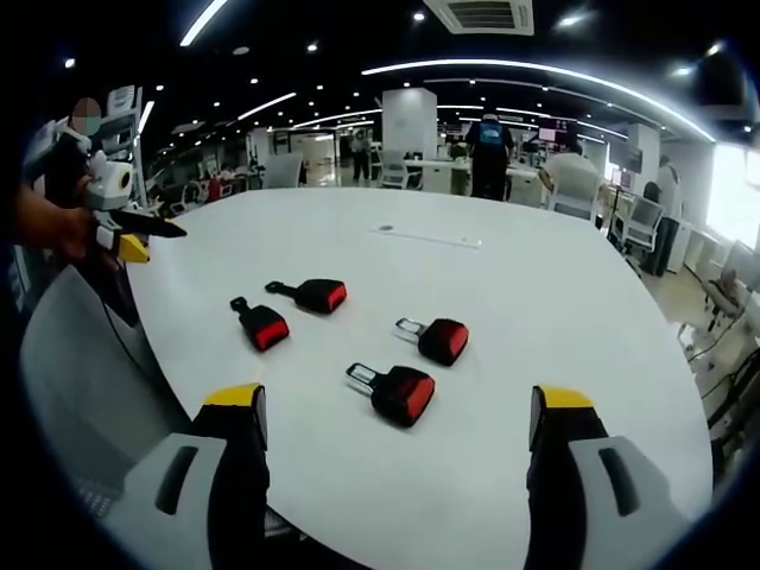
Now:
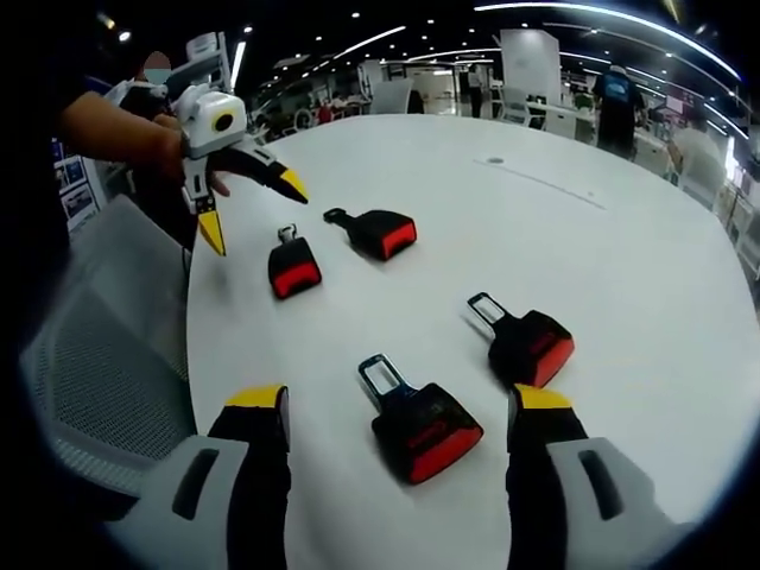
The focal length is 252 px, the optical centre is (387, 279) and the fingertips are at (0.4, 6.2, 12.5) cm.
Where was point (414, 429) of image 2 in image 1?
[397, 387]
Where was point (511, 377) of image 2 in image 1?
[437, 356]
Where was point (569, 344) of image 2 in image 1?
[464, 330]
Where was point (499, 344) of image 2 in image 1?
[423, 340]
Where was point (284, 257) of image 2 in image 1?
[255, 320]
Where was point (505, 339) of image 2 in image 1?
[426, 335]
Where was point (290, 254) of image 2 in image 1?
[259, 317]
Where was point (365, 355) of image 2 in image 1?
[346, 367]
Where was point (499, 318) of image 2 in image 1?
[417, 329]
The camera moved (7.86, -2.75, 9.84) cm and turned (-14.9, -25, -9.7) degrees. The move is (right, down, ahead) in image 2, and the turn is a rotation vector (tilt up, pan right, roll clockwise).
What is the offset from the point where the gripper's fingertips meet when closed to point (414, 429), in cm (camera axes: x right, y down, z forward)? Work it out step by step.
Same point in image 1: (397, 387)
Lens distortion: too large to triangulate
Estimated depth: about 11.3 cm
Right of the camera: about 1.4 cm
Down from the camera: about 7.8 cm
From the fingertips = (right, down, depth) - fingertips = (1.4, 7.8, 11.3) - (0.4, 6.2, 12.5) = (1.0, 1.6, -1.2) cm
Is that point where the fingertips would close? maybe
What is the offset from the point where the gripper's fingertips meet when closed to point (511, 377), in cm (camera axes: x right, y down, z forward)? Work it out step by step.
Same point in image 1: (437, 356)
Lens distortion: too large to triangulate
Estimated depth: about 14.3 cm
Right of the camera: about 8.1 cm
Down from the camera: about 6.4 cm
From the fingertips = (right, down, depth) - fingertips = (8.1, 6.4, 14.3) - (0.4, 6.2, 12.5) = (7.7, 0.2, 1.8) cm
Is that point where the fingertips would close? no
